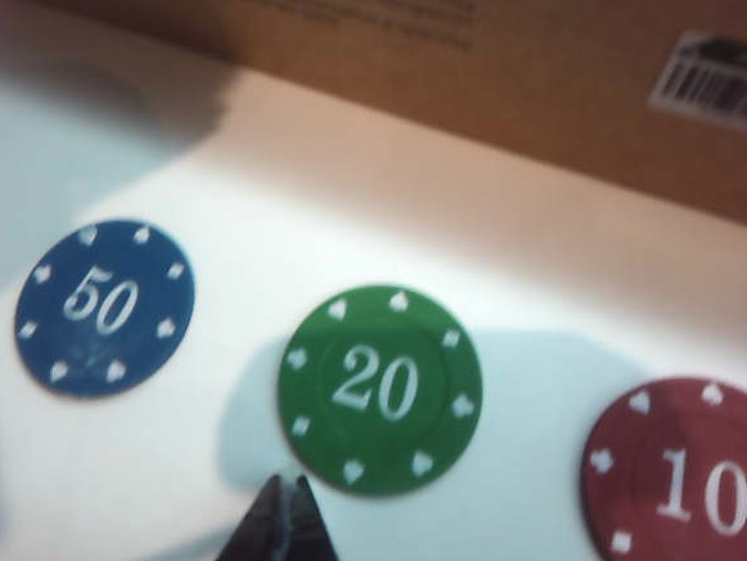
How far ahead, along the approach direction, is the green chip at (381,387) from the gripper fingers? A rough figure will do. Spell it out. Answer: Two centimetres.
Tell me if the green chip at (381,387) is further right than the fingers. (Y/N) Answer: Y.
